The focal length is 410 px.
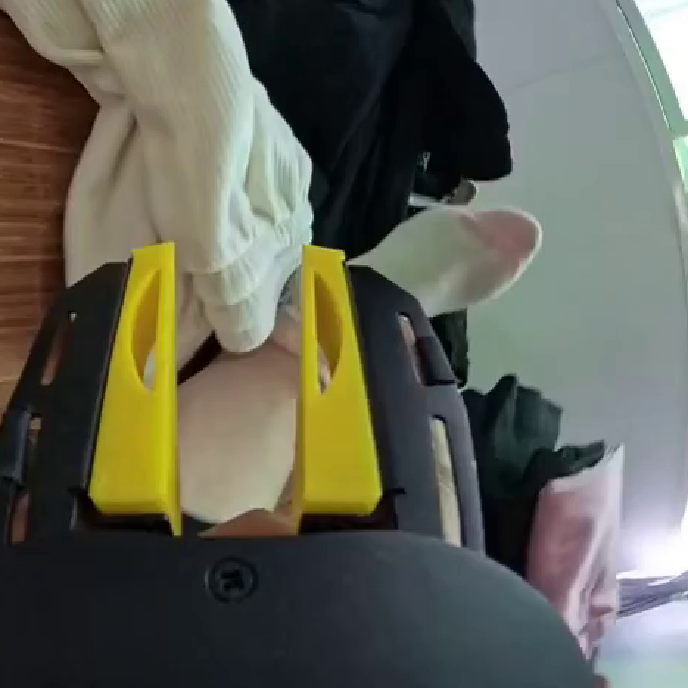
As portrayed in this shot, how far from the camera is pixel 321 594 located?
1.98 inches

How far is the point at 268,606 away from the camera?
0.158ft

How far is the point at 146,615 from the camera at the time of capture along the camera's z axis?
0.143 ft

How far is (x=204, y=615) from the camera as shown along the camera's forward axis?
4.6 centimetres

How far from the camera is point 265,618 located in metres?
0.047

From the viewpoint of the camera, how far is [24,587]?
1.60 inches

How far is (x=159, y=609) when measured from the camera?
0.146 feet

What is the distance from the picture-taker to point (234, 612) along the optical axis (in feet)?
0.153

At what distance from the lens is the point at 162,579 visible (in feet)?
0.154
